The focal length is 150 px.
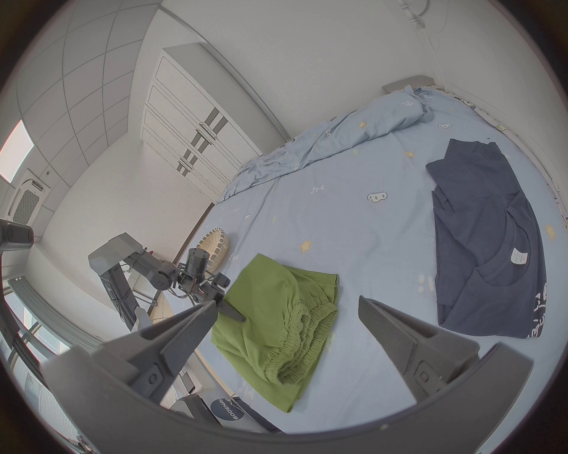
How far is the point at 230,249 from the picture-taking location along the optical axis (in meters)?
0.672

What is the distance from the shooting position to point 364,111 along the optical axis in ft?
1.845

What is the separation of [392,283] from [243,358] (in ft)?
1.116

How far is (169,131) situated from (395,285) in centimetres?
243.9

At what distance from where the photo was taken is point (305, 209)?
52.2cm

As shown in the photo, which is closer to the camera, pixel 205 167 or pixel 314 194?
pixel 314 194

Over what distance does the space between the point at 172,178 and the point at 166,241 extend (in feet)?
4.664

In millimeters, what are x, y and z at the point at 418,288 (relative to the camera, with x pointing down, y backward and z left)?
(102, -196, -229)

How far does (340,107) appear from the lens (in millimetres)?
1208

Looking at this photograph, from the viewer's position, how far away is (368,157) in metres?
0.479

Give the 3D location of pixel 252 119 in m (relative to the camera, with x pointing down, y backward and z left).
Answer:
(-1.118, -1.367, 0.316)

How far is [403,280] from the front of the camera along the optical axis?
0.221m

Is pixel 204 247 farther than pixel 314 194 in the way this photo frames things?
Yes

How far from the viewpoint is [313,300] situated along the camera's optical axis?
0.289 metres

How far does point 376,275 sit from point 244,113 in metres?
1.713

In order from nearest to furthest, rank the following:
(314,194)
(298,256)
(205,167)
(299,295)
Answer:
(299,295)
(298,256)
(314,194)
(205,167)

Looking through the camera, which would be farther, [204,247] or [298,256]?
[204,247]

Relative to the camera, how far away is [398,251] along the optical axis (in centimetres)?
25.6

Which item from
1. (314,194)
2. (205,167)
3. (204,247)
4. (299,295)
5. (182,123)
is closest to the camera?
(299,295)

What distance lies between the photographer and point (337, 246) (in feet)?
1.172

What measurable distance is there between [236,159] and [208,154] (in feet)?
1.324

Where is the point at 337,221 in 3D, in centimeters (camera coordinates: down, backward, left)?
(-1.8, -40.2, -14.9)

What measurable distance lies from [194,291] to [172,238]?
11.588ft
